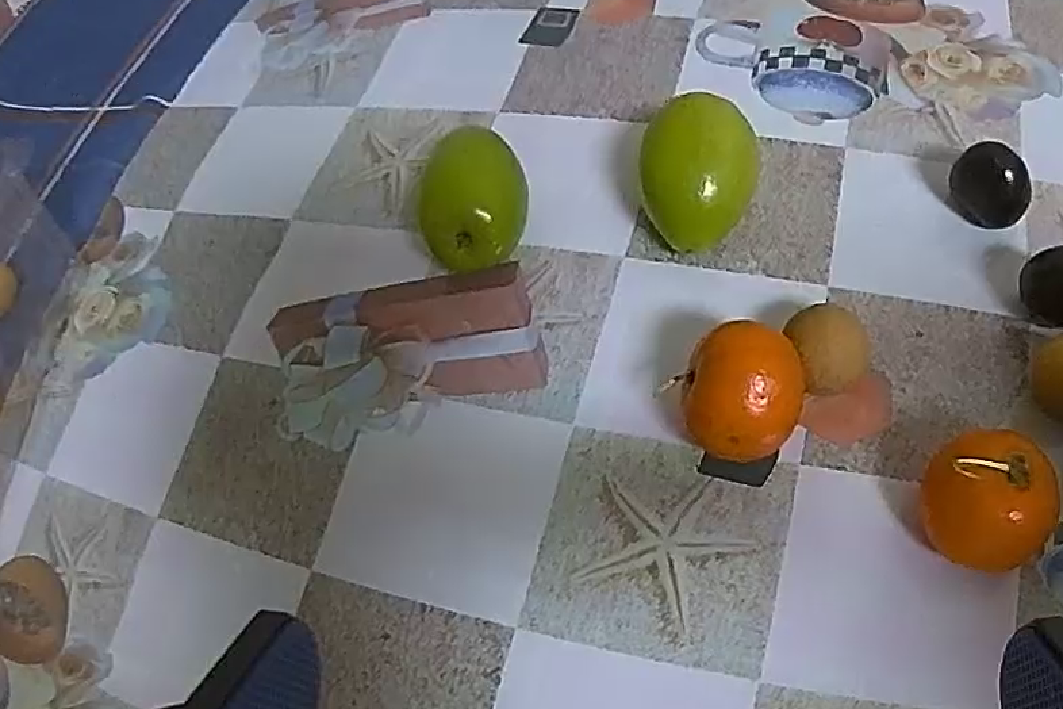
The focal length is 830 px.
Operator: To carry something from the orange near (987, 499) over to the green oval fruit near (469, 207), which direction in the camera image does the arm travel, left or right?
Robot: left
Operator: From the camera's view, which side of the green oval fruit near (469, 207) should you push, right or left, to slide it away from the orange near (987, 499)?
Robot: right
